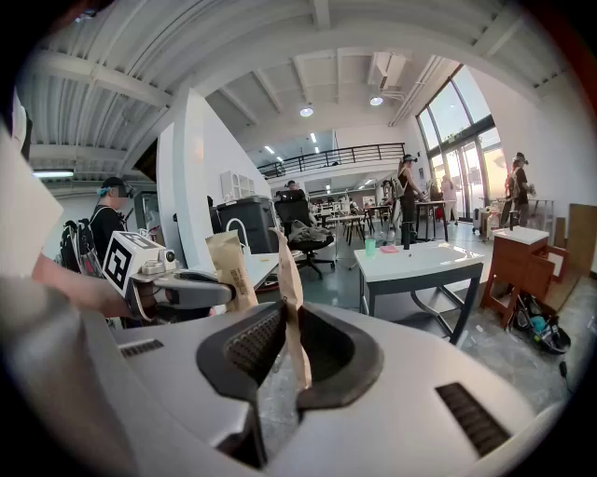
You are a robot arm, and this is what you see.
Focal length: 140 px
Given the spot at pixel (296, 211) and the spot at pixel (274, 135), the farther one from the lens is the spot at pixel (274, 135).
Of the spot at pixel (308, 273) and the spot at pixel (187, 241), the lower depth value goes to the spot at pixel (187, 241).
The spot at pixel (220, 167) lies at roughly 264 cm from the camera.
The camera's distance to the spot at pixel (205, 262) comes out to 118 cm.
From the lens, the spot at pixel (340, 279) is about 157 cm away.
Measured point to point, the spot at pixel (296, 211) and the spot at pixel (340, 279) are 111 cm apart.
